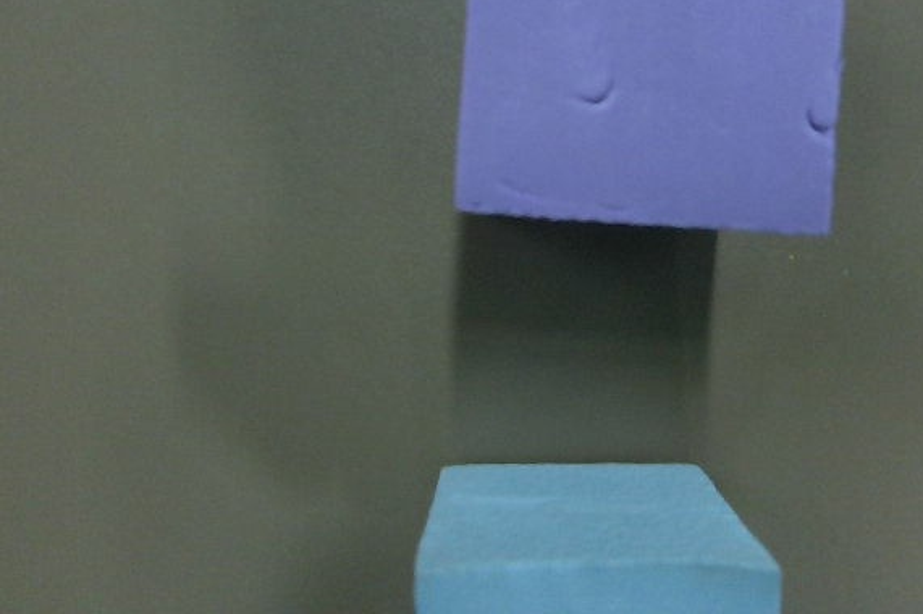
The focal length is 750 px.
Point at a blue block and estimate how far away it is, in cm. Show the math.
Location: (602, 537)
Opposite edges: (422, 538), (754, 538)
Span in the image = 754 − 422 = 332 px
True span ≈ 5.9 cm
Distance from the camera = focal length × true span ÷ span in the image = 750 × 5.9 ÷ 332 = 13.3 cm
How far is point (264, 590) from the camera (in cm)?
17.7
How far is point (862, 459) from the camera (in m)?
0.181
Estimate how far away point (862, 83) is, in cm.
17.9
